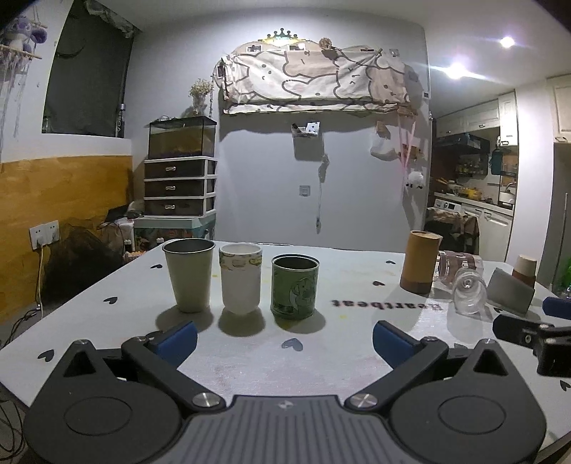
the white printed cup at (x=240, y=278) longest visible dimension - 113 mm
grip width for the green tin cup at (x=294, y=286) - 68 mm
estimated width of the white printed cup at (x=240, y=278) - 60 mm
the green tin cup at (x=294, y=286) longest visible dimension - 107 mm
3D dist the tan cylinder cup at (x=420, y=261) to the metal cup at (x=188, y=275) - 430 mm
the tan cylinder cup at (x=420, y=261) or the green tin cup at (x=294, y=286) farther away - the tan cylinder cup
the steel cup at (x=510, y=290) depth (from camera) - 414 mm
